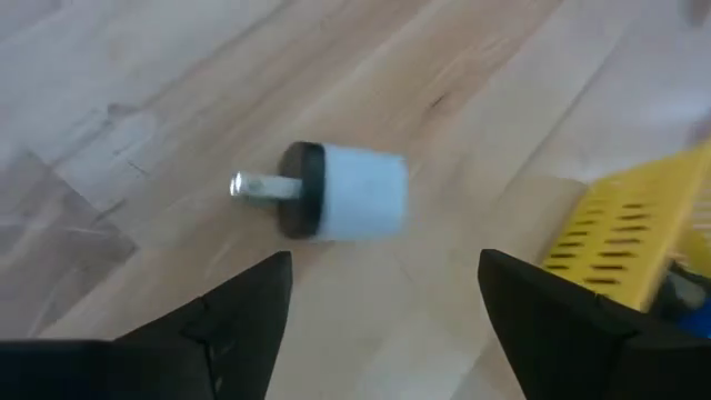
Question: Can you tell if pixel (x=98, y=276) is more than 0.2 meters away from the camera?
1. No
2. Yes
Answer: 1.

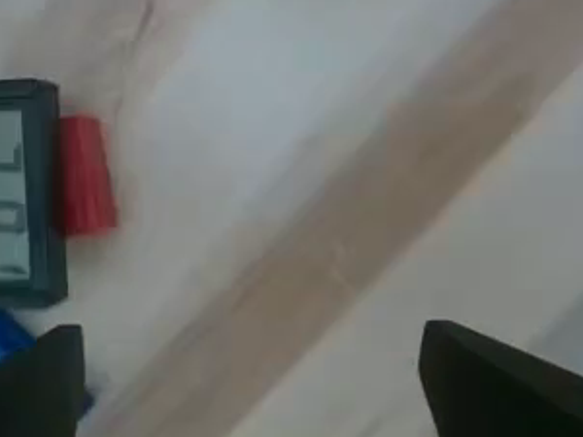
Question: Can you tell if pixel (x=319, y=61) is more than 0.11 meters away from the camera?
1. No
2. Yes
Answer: 2.

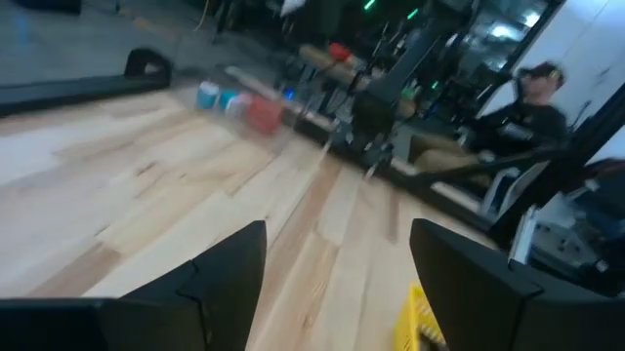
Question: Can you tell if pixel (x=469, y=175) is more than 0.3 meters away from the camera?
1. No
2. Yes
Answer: 2.

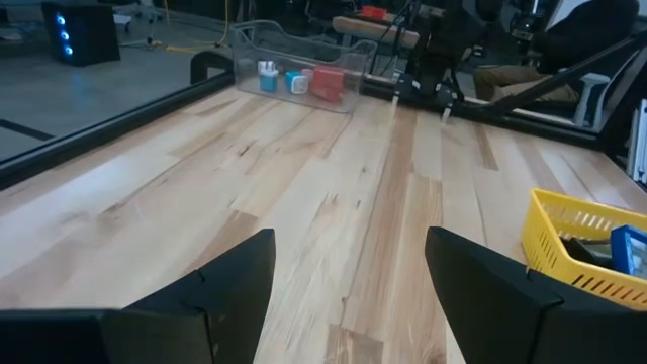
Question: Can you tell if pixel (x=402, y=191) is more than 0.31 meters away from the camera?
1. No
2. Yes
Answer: 2.

